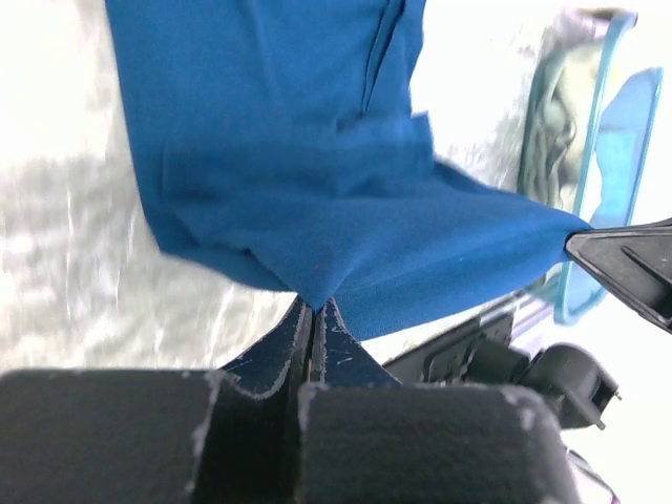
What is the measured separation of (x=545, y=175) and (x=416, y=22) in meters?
0.285

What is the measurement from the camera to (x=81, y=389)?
0.033 m

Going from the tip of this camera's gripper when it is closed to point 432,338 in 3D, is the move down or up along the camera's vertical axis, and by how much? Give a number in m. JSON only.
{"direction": "down", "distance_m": 0.077}

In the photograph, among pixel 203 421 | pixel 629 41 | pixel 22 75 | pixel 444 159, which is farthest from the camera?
pixel 629 41

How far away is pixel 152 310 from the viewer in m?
0.238

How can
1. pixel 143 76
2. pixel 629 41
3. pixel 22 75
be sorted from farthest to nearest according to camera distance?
1. pixel 629 41
2. pixel 143 76
3. pixel 22 75

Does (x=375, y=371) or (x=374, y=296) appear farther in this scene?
(x=374, y=296)

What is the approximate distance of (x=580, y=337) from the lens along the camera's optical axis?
0.705 meters

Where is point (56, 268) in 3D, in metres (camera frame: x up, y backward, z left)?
(-0.007, -0.200, 0.137)

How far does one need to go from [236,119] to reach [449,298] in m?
0.156

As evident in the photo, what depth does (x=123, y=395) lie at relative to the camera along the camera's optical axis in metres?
0.033

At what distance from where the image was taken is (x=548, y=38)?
1.585 feet

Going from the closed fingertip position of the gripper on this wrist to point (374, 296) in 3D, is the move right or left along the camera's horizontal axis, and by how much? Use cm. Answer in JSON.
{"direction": "right", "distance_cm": 2.4}

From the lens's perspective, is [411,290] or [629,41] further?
[629,41]

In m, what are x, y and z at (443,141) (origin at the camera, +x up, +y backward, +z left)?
(0.107, -0.388, -0.103)

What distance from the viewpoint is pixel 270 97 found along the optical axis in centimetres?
24.7

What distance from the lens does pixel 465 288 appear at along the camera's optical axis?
219mm

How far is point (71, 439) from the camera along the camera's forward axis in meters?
0.031

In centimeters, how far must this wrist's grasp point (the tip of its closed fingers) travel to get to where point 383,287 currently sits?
4.8

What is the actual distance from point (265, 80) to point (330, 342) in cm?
19.5

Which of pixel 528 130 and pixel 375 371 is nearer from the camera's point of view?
pixel 375 371

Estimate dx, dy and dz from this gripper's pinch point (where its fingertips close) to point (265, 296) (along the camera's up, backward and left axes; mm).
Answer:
(-12, -141, 43)

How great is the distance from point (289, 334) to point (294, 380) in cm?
2.9

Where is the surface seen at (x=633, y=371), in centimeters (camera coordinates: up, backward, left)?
(-18.7, -65.3, -48.1)

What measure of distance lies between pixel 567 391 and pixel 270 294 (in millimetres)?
315

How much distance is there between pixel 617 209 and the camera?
2.000ft

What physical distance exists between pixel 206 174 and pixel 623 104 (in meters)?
0.619
